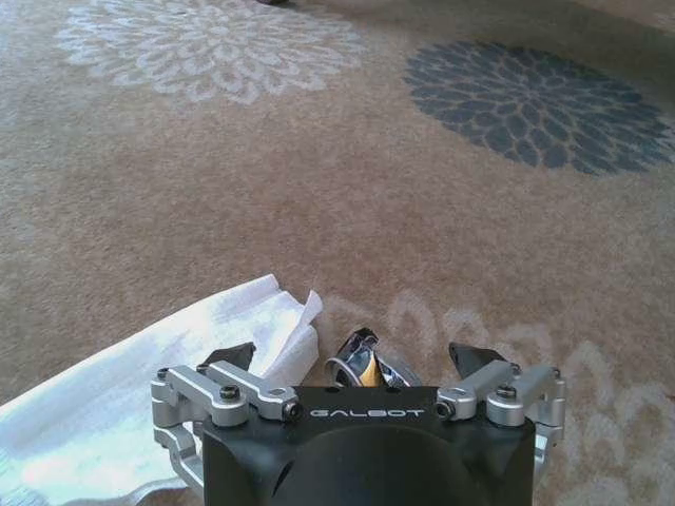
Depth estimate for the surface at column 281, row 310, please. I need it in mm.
I'd say 290 mm.
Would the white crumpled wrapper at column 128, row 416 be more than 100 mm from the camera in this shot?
yes
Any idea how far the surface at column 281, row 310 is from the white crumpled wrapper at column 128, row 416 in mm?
Around 112 mm, point to point.
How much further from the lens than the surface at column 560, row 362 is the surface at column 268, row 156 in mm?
That's about 132 mm.
